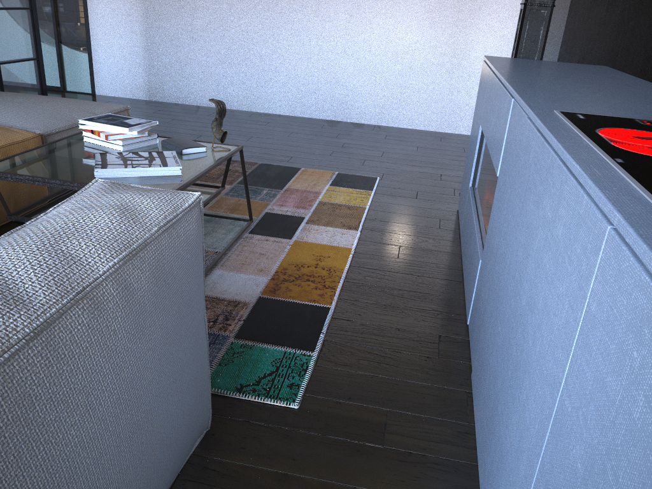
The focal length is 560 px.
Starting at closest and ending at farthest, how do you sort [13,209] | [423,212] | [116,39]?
[13,209], [423,212], [116,39]

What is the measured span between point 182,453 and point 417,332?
1005 millimetres

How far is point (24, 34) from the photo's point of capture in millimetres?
4403

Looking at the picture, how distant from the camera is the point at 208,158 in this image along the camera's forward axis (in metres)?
2.37

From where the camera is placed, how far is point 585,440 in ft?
2.28

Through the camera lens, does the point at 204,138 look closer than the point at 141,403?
No

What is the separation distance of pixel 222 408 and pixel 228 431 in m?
0.09

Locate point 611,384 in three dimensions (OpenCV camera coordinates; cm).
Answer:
(32, 15, 64)

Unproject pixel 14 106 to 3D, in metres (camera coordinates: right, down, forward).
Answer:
(-1.70, -0.78, 3.08)

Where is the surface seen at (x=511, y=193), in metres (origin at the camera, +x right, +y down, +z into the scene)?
(0.49, -0.15, 1.49)

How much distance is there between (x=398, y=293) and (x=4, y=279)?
5.34 ft

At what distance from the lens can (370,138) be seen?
4759 mm

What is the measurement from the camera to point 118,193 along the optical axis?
3.83 ft

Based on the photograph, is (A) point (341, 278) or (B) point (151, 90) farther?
(B) point (151, 90)

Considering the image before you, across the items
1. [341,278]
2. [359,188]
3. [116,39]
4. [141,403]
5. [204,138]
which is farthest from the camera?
[116,39]

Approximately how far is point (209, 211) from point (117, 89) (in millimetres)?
3400

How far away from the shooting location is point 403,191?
137 inches

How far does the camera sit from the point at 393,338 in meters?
1.95

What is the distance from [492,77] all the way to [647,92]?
25.1 inches

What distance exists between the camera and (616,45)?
688 centimetres

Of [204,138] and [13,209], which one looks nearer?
[13,209]

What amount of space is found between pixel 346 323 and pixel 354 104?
362 cm

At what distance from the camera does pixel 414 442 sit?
4.91 feet
